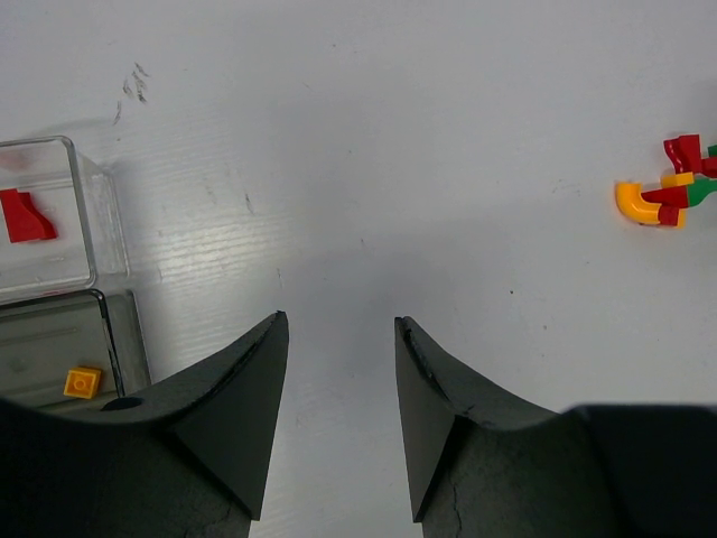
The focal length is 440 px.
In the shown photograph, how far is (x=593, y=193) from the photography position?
0.36m

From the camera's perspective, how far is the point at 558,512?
0.04m

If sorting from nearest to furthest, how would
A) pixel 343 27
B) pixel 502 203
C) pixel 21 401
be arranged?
pixel 21 401 → pixel 343 27 → pixel 502 203

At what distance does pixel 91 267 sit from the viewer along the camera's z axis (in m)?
0.23

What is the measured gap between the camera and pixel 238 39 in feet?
0.99

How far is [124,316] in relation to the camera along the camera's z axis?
0.863 ft

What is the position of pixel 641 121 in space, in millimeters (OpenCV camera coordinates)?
(239, -126, 364)

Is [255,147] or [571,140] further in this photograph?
[571,140]

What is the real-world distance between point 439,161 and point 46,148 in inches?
10.54

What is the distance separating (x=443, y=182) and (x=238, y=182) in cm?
15.0

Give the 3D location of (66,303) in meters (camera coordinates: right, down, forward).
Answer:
(-0.189, 0.020, 0.282)

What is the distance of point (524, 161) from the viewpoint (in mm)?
344

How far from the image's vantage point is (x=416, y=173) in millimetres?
327

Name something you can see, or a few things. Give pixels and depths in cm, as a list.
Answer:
- small orange-yellow square brick (81, 382): 27.5 cm

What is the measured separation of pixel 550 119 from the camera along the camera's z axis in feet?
1.14

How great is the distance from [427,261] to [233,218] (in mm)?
144

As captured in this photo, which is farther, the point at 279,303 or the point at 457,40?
the point at 457,40

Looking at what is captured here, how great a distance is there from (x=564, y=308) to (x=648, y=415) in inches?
13.72
